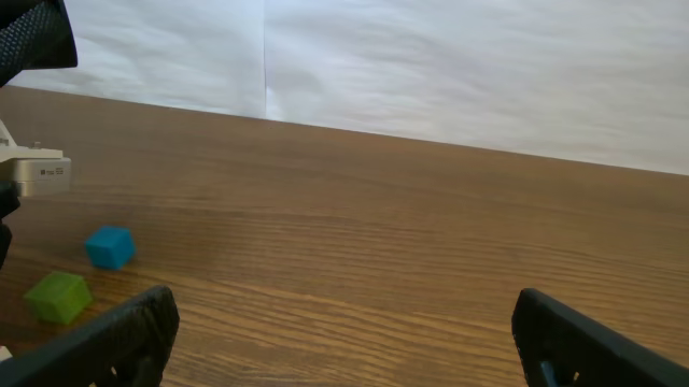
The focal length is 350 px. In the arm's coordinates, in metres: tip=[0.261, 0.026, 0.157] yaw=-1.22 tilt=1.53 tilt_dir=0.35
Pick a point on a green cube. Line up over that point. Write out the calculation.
Green cube: pixel (58, 297)
Where the gripper would land: below the image
Error right in the image ≈ -0.202 m
Error up in the image ≈ 0.109 m
Image right, in the arm's axes = (cos(yaw), sin(yaw)) = (cos(-1.22), sin(-1.22)) = (0.344, -0.939)
Image up, in the arm's axes = (-sin(yaw), cos(yaw)) = (0.939, 0.344)
Move = error right × image right + error up × image up = -0.202 × (0.344, -0.939) + 0.109 × (0.939, 0.344) = (0.033, 0.227) m
Goal = tip + move = (0.261, 0.026) + (0.033, 0.227) = (0.294, 0.253) m
Distance to move = √(0.033² + 0.227²) = 0.229 m
Already lined up (within 0.02 m)? 0.229 ≥ 0.02, so no
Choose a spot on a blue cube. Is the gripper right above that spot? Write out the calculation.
Blue cube: pixel (111, 248)
Where the gripper would land: below the image
Error right in the image ≈ -0.201 m
Error up in the image ≈ 0.170 m
Image right, in the arm's axes = (cos(yaw), sin(yaw)) = (cos(-1.22), sin(-1.22)) = (0.344, -0.939)
Image up, in the arm's axes = (-sin(yaw), cos(yaw)) = (0.939, 0.344)
Move = error right × image right + error up × image up = -0.201 × (0.344, -0.939) + 0.170 × (0.939, 0.344) = (0.090, 0.247) m
Goal = tip + move = (0.261, 0.026) + (0.090, 0.247) = (0.351, 0.273) m
Distance to move = √(0.090² + 0.247²) = 0.263 m
Lined up (within 0.02 m)? 0.263 ≥ 0.02, so no
